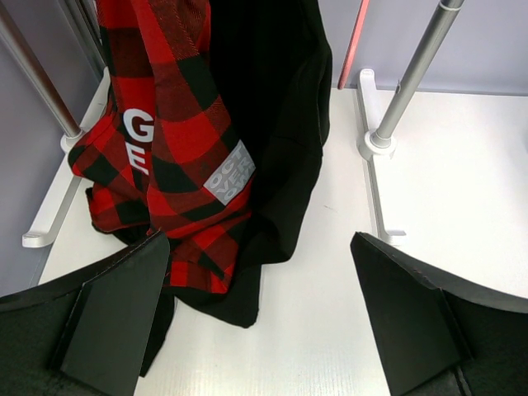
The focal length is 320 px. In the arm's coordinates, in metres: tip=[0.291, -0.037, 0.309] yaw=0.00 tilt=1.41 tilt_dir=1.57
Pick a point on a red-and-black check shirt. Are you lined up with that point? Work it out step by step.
Red-and-black check shirt: at (163, 134)
Going straight down, the gripper lands at: (255, 339)
Error right in the image ≈ -0.067 m
Error up in the image ≈ 0.091 m
Image right, in the arm's axes = (cos(yaw), sin(yaw)) = (cos(0.00), sin(0.00)) = (1.000, 0.000)
Image up, in the arm's axes = (-sin(yaw), cos(yaw)) = (0.000, 1.000)
Move = error right · image right + error up · image up = -0.067 · (1.000, 0.000) + 0.091 · (0.000, 1.000) = (-0.067, 0.091) m
Goal = tip + move = (0.291, -0.037) + (-0.067, 0.091) = (0.224, 0.054) m
Length of the move = √((-0.067)² + 0.091²) = 0.113 m
Lined up (within 0.02 m)? 0.113 ≥ 0.02, so no
